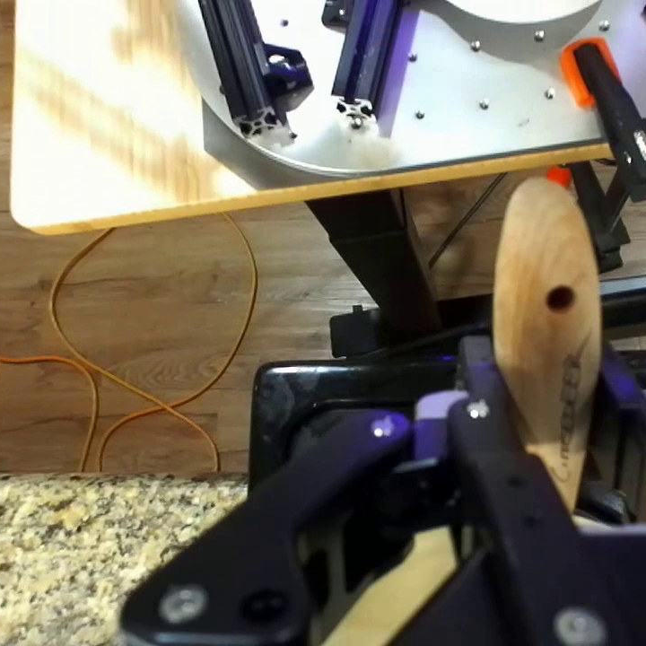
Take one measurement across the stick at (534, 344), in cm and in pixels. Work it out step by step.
Actual size ≈ 2.4 cm
Endpoints: (493, 344), (601, 344)
Apparent size = 601 - 493 = 108 px
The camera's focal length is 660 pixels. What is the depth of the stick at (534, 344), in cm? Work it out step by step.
Distance from the camera = focal length × actual size / apparent size = 660 × 2.4 / 108 = 14.7 cm
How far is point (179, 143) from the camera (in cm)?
42.9
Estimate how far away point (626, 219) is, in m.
1.305
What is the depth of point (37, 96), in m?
0.446
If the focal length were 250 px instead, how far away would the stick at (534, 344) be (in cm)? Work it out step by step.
Distance from the camera = focal length × actual size / apparent size = 250 × 2.4 / 108 = 5.6 cm
